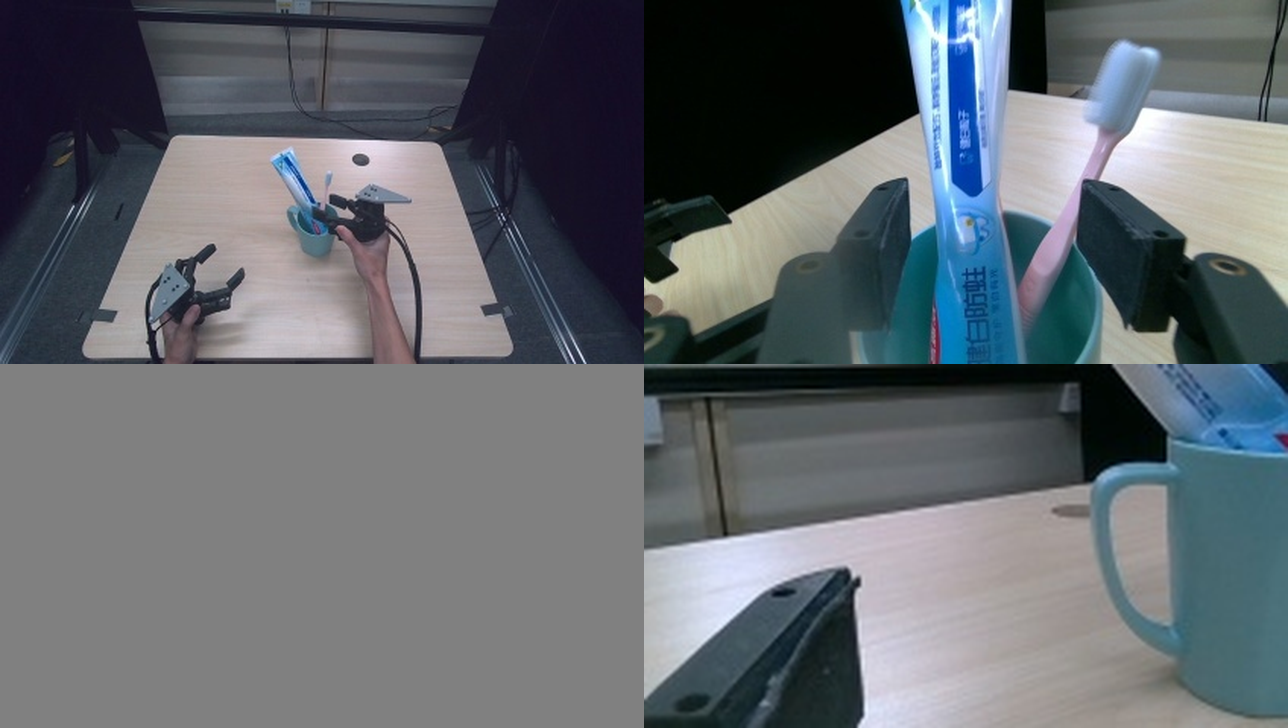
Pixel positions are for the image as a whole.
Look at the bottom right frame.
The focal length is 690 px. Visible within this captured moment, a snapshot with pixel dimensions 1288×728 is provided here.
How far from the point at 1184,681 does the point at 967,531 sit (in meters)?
0.265

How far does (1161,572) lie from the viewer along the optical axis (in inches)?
16.29

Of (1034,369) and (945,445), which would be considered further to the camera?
(945,445)

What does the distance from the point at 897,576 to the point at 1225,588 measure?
0.741 ft

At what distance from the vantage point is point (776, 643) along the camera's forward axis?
0.255 ft

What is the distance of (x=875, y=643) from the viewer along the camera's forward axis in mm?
329

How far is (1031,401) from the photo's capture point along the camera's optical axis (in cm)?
181.4

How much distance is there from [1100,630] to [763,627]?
27.1 cm

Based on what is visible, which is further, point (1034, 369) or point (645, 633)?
point (1034, 369)

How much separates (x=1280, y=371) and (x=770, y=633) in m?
0.248

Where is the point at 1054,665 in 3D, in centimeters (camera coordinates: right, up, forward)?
(3.9, -5.2, 29.9)

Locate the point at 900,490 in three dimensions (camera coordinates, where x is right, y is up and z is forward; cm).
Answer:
(-14.9, 13.1, 167.9)

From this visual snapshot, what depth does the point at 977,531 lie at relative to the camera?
1.678 ft

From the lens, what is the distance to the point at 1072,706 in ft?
0.868

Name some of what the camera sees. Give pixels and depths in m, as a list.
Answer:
- teal mug (1270, 569): 0.233 m

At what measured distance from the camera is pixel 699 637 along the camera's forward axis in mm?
345

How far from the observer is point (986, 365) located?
4.352 ft

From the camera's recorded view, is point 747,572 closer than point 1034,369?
Yes
